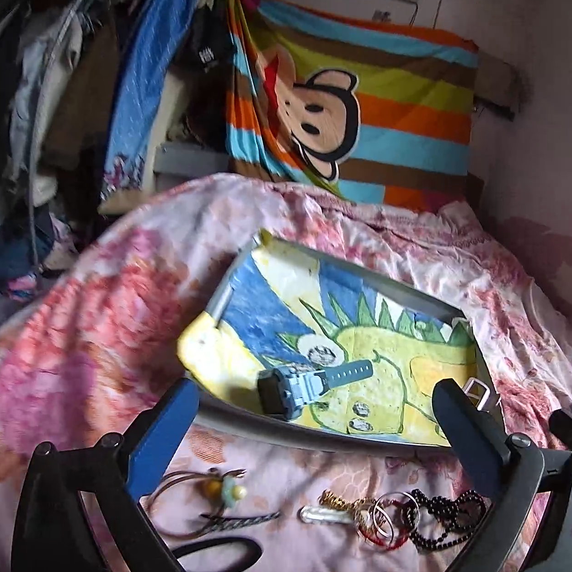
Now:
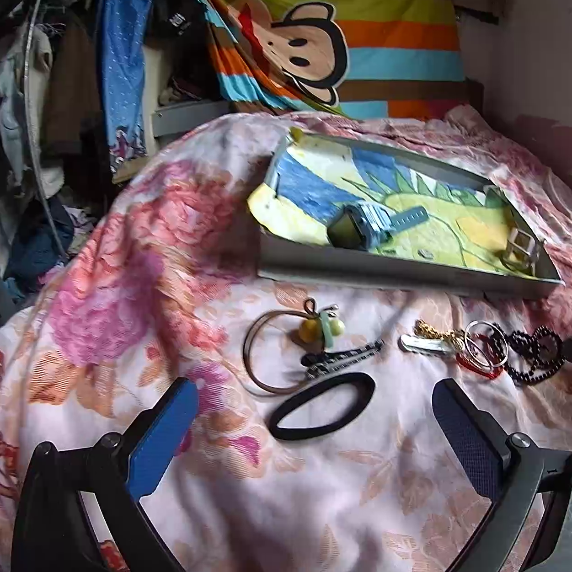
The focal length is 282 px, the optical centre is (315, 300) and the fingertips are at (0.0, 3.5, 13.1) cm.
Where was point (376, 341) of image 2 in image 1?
[274, 512]
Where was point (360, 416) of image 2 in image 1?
[244, 571]
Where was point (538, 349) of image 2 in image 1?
[457, 514]
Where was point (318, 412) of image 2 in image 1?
[208, 560]
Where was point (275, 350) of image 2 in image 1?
[180, 499]
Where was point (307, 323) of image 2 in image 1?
[211, 484]
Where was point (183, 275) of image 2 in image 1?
[111, 393]
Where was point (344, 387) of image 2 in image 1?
[235, 545]
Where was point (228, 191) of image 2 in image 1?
[179, 293]
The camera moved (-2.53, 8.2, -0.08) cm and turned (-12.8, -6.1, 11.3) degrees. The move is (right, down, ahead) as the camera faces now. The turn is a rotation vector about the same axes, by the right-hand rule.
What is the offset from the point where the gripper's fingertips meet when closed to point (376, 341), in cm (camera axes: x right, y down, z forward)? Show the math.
Same point in image 1: (274, 512)
Lens distortion: too large to triangulate
Estimated depth ≈ 18.4 cm
Right of the camera = (x - centre x) * depth / focal length = (376 - 315) * 18.4 / 282 = 4.0 cm
Down from the camera = (y - centre y) * depth / focal length = (341 - 300) * 18.4 / 282 = 2.7 cm
From the fingertips = (right, down, depth) - fingertips = (4.0, 2.7, 18.4) - (0.0, 3.5, 13.1) = (4.0, -0.8, 5.3) cm
Would closing now pinch that exact spot? no
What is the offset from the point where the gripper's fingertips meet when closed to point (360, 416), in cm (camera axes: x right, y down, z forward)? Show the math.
Same point in image 1: (244, 571)
Lens distortion: too large to triangulate
Estimated depth ≈ 15.3 cm
Right of the camera ≈ 2.6 cm
Down from the camera ≈ 6.7 cm
From the fingertips = (right, down, depth) - fingertips = (2.6, 6.7, 15.3) - (0.0, 3.5, 13.1) = (2.6, 3.2, 2.2) cm
Would closing now pinch that exact spot? no
